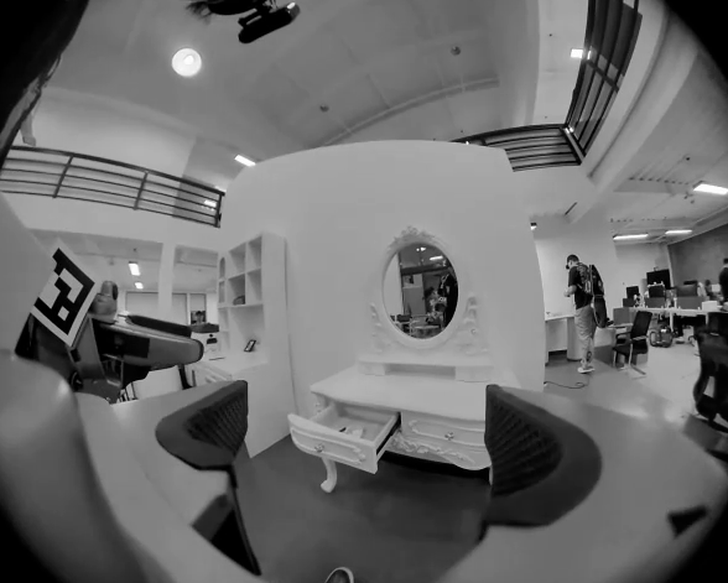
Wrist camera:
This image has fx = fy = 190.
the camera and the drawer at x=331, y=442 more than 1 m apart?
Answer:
no
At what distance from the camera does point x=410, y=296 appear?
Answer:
1.16 m
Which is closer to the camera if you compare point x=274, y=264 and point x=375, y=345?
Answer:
point x=375, y=345
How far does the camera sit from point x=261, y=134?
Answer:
4.07 m
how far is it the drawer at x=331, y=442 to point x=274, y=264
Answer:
1.57 m
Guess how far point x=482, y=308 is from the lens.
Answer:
0.94 m
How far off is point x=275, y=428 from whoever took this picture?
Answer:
1.43 m
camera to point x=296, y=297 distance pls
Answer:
1.68 m
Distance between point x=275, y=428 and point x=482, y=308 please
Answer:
1.97 m
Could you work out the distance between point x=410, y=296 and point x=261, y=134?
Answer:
6.32 m
